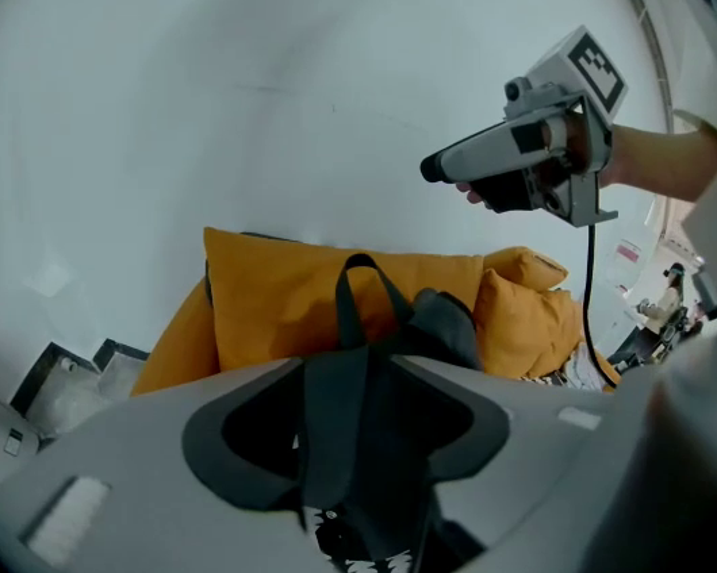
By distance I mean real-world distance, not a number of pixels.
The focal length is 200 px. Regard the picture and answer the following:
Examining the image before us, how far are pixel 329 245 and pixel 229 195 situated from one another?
0.247 metres

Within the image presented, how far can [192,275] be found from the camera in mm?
436

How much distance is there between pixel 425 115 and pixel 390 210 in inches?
8.80

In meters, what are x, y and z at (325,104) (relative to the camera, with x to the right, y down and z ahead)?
(-0.061, -0.336, 0.288)

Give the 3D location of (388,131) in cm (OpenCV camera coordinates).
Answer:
(6.4, -31.0, 34.0)

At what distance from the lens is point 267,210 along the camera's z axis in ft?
1.279

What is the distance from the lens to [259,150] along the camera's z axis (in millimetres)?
315

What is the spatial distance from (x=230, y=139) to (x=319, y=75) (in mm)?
210

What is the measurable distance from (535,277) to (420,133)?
0.487 m

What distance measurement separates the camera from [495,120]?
35.1cm

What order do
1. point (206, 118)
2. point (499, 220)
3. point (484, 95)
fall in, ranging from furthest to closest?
1. point (499, 220)
2. point (484, 95)
3. point (206, 118)

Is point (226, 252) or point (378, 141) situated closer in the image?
point (226, 252)

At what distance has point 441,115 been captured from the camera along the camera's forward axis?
13.09 inches

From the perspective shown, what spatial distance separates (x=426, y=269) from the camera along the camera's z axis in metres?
0.381

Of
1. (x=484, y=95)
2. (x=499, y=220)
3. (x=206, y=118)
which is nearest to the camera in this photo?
(x=206, y=118)

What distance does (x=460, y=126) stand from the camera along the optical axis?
352 mm

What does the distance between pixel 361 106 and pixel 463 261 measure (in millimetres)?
380

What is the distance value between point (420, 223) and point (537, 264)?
35.5cm

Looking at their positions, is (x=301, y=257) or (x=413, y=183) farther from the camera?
(x=413, y=183)

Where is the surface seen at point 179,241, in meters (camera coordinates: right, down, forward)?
(-0.428, -0.097, 0.383)

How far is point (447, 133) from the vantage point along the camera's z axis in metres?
0.358

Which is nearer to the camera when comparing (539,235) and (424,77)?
(424,77)

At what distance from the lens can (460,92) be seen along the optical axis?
0.304 m
